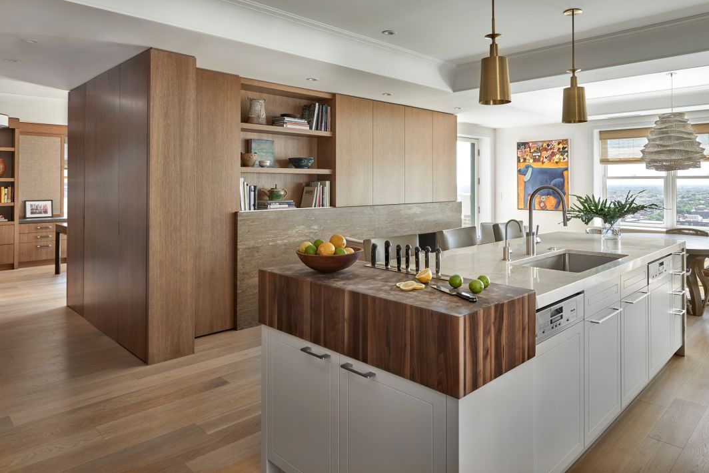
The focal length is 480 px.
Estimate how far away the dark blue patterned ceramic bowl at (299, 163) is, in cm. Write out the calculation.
Edges: (288, 161), (314, 161)
True size: about 26.0 cm
Size in pixels = 314 - 288 = 26 px
Distance from the camera = focal length * true size / size in pixels = 480 * 26.0 / 26 = 480.0 cm
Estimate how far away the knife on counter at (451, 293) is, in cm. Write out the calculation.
Edges: (429, 284), (477, 300)
True size: about 17.5 cm
Size in pixels = sqrt((477 - 429)^2 + (300 - 284)^2) = 51 px
Distance from the camera = focal length * true size / size in pixels = 480 * 17.5 / 51 = 164.7 cm
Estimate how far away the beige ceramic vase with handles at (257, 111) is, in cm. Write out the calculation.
Edges: (257, 98), (257, 124)
True size: about 24.2 cm
Size in pixels = 124 - 98 = 26 px
Distance from the camera = focal length * true size / size in pixels = 480 * 24.2 / 26 = 446.8 cm
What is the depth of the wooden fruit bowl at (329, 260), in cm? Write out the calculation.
Edges: (297, 256), (361, 251)
True size: about 26.8 cm
Size in pixels = sqrt((361 - 297)^2 + (256 - 251)^2) = 64 px
Distance from the camera = focal length * true size / size in pixels = 480 * 26.8 / 64 = 201.0 cm
